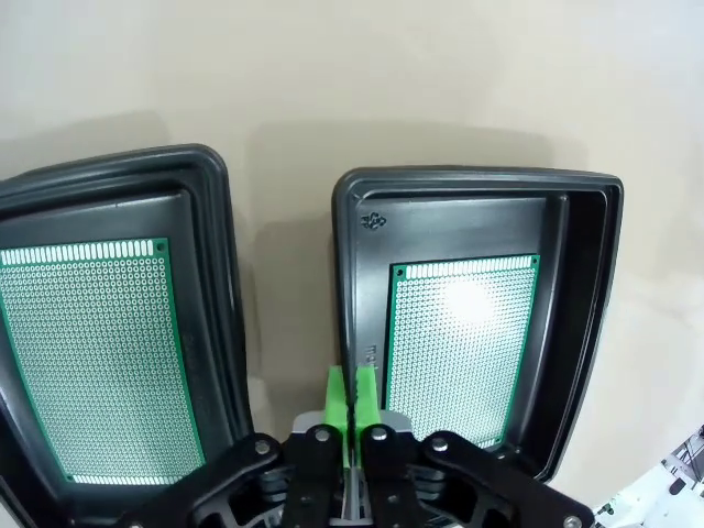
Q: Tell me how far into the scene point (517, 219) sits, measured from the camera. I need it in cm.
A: Around 15.8 centimetres.
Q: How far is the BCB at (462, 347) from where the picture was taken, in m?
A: Around 0.170 metres.
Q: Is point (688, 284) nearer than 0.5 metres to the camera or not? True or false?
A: True.
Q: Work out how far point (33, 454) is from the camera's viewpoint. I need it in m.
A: Around 0.131 metres.
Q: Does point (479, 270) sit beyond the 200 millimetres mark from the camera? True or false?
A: False.
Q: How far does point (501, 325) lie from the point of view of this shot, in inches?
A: Around 6.8 inches.
